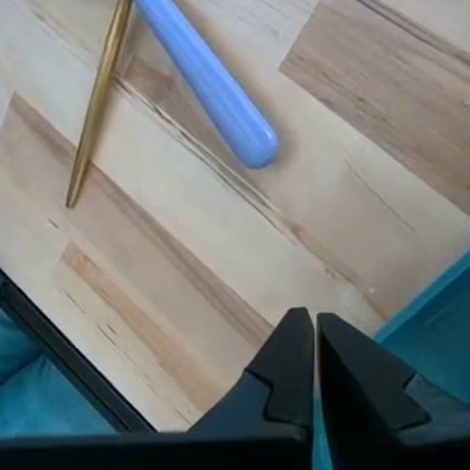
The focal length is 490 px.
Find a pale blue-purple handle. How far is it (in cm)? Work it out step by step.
Location: (243, 125)
Opposite edges: (191, 85), (221, 63)
Span in the image = √((221 - 191)² + (85 - 63)²) = 37 px
Actual span ≈ 1.5 cm
Distance from the camera = focal length × actual span / span in the image = 490 × 1.5 / 37 = 19.9 cm
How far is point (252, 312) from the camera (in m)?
0.213
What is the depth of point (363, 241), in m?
0.187
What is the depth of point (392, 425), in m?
0.060
